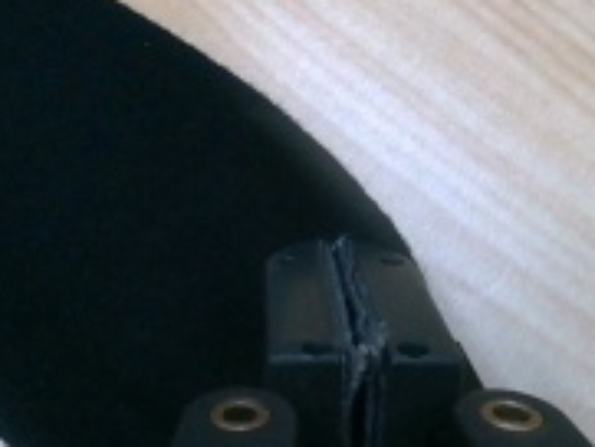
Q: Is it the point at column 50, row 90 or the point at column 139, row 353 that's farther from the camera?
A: The point at column 50, row 90
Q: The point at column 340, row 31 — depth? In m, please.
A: 0.148 meters
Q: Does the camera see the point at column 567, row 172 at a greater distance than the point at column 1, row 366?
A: Yes
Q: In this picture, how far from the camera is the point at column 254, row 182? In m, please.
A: 0.110 meters
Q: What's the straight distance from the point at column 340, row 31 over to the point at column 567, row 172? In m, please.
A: 0.052 meters
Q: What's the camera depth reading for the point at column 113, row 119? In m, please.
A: 0.121 meters
